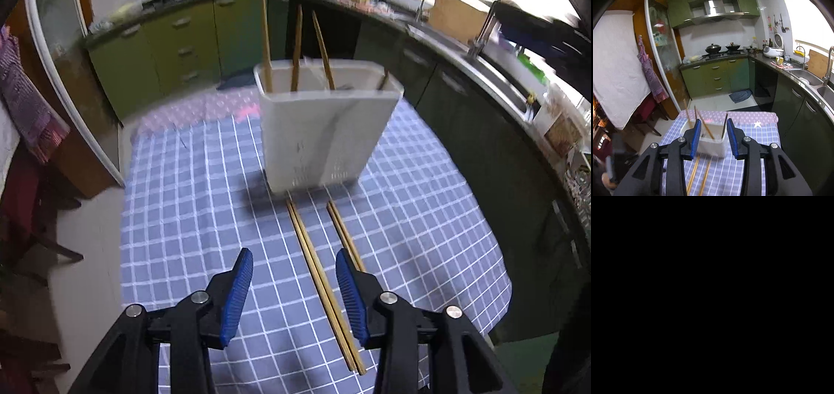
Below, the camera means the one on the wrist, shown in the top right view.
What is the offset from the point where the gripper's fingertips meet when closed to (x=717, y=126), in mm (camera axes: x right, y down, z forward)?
(14, 46, 150)

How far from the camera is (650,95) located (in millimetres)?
1270

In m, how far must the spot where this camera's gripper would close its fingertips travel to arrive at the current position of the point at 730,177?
0.280

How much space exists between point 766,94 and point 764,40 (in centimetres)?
112.7

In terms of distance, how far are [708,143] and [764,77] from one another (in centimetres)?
116.3

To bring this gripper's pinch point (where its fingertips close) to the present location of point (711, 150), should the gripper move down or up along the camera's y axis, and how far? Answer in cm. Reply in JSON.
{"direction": "down", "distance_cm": 13.6}

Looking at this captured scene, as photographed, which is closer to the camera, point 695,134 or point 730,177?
point 695,134

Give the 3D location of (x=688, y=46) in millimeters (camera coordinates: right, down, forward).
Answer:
(-547, -1219, 1826)

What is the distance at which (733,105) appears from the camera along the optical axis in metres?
1.672

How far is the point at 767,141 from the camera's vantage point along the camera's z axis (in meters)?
0.326

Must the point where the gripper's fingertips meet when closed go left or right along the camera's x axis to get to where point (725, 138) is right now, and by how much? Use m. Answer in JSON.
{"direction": "right", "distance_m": 0.035}

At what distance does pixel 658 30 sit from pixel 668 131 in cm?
138.7

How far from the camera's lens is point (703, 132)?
30.9 cm

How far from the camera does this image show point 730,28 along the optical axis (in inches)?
62.61

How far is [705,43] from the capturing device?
1811 millimetres

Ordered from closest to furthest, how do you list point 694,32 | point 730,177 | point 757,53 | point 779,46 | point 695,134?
1. point 695,134
2. point 730,177
3. point 779,46
4. point 757,53
5. point 694,32

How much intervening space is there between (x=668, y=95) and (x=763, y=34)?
2.093 metres

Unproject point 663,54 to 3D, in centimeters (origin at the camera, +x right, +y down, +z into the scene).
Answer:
(-72.5, -65.7, 110.0)

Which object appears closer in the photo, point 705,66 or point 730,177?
point 730,177

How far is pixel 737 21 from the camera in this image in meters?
1.486

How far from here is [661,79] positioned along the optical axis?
1136mm

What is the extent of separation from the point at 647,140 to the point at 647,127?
1.263ft

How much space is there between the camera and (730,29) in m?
1.610

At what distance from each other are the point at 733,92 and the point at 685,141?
192.5cm

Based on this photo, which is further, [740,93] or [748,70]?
[740,93]

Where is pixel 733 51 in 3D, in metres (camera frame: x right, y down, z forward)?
(0.409, -0.951, 1.634)

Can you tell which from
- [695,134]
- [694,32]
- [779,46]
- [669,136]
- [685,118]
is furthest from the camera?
[694,32]
